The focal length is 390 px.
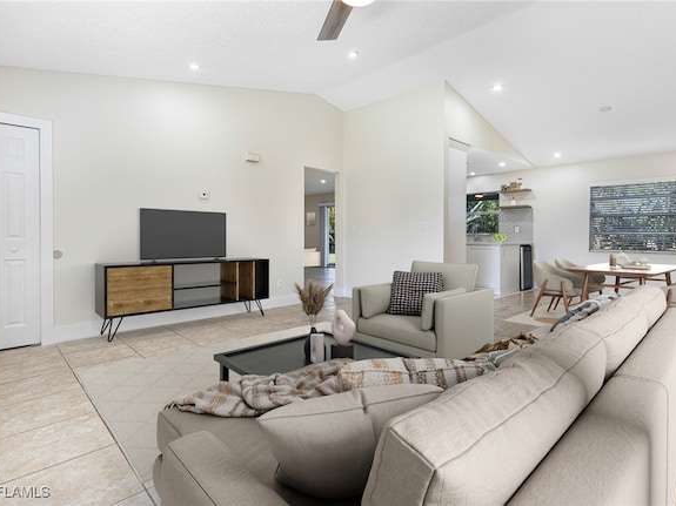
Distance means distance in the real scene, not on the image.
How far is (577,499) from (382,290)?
2.78 metres

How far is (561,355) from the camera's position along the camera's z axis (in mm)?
911

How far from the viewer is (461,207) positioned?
18.5ft

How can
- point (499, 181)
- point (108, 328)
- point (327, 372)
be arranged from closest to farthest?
point (327, 372)
point (108, 328)
point (499, 181)

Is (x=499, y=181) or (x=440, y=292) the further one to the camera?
(x=499, y=181)

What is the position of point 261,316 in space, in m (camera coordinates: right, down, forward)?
(-0.98, 0.82, 5.01)

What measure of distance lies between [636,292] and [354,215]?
15.6 feet

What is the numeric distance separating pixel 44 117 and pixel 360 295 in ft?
11.3

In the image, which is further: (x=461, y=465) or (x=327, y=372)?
(x=327, y=372)

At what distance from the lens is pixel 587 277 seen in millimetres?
4548

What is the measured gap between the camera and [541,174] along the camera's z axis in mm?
7782

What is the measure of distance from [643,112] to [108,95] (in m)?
6.60

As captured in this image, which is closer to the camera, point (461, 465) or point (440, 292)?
point (461, 465)

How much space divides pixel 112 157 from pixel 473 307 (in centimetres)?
390

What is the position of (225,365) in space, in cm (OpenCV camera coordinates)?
(-61, 61, 212)

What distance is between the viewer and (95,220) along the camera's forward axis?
404 centimetres

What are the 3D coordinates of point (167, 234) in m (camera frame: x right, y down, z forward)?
(-1.95, -0.22, 4.45)

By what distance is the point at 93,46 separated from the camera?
339cm

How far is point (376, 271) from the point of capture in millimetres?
5984

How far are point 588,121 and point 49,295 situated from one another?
23.2 feet

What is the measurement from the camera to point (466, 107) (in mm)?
5533

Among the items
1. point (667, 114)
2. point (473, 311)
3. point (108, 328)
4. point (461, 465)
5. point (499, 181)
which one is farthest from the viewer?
point (499, 181)

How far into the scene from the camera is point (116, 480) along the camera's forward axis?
1.69 meters
